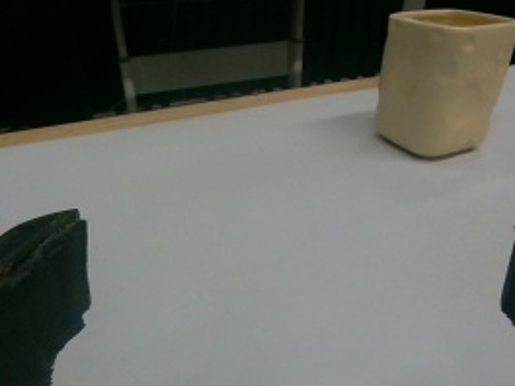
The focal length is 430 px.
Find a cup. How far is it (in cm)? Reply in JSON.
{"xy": [449, 45], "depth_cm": 32.0}
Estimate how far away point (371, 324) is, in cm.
21.9
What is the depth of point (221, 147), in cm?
40.3
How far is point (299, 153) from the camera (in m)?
0.391
